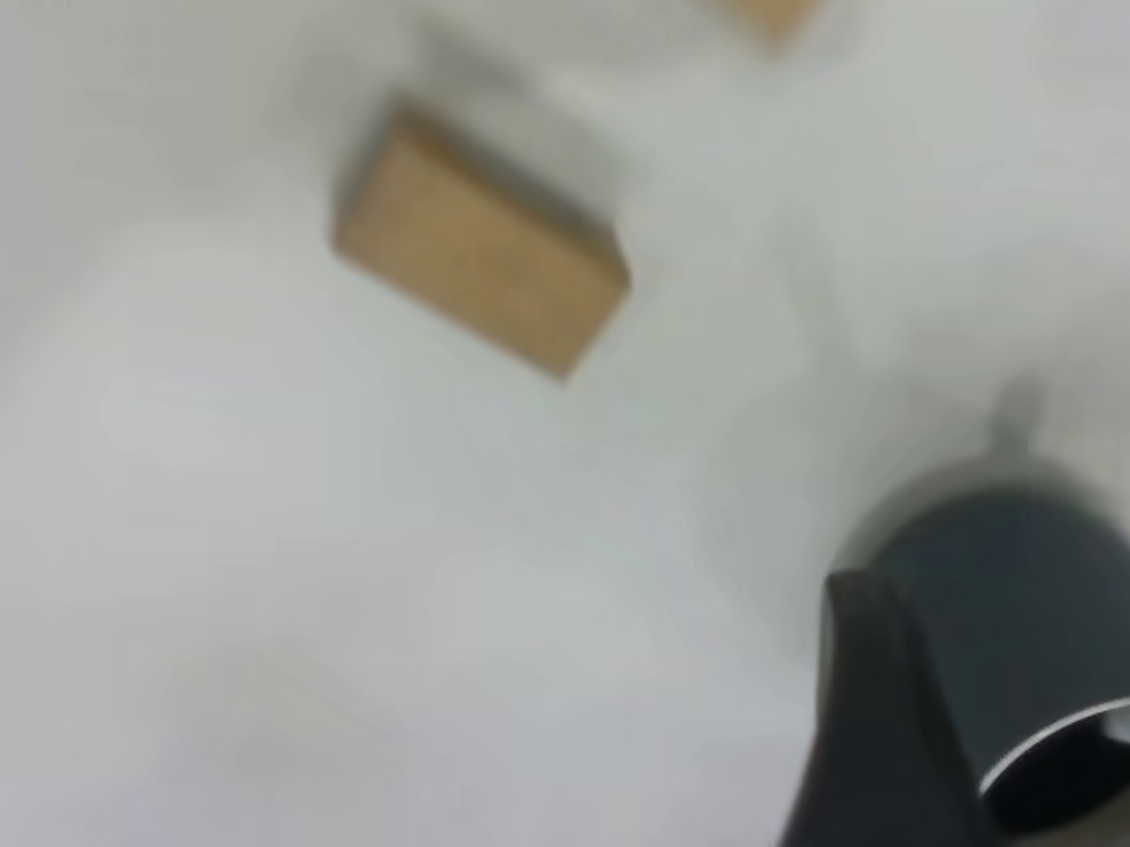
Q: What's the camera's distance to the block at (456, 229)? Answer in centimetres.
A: ~25.5 centimetres.
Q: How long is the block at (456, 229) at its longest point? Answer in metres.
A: ~0.062 metres.
